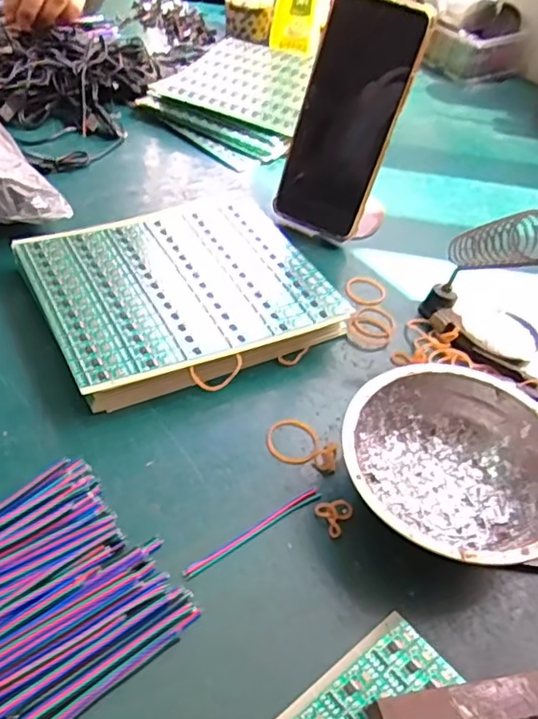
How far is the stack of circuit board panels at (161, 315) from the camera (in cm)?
44.2
